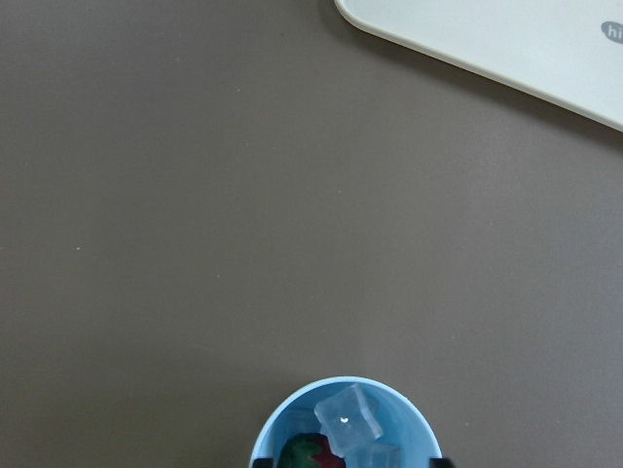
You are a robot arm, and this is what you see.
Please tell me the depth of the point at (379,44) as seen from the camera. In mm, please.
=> Around 310mm.
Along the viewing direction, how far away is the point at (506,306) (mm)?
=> Approximately 279mm.
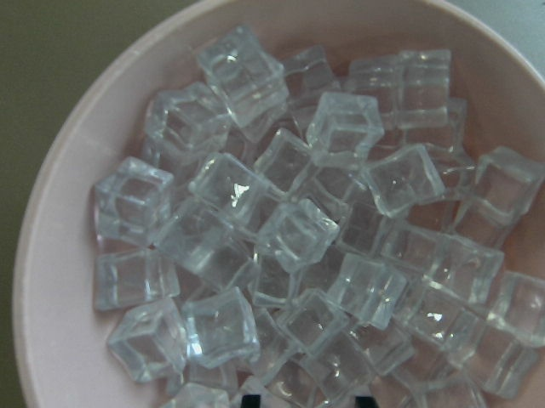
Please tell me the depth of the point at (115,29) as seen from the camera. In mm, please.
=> Around 204mm.
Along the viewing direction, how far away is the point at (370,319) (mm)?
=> Approximately 167mm.
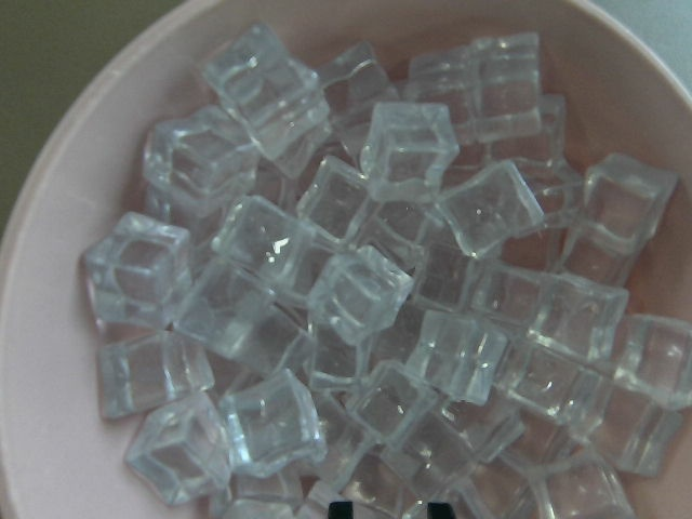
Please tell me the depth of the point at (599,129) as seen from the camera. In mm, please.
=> Around 165mm.
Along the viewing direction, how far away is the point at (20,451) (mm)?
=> Approximately 105mm.
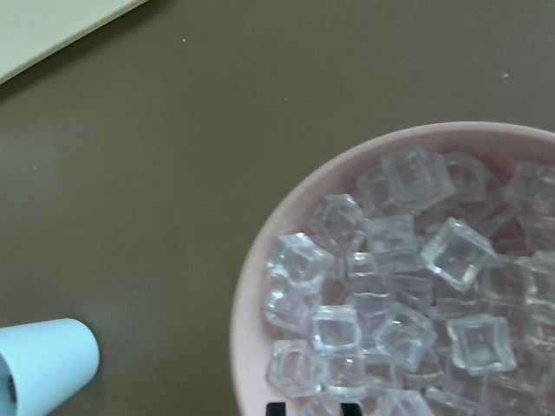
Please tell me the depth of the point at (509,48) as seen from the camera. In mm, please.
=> Around 241mm.
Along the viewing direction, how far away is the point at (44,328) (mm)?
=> Approximately 300mm.
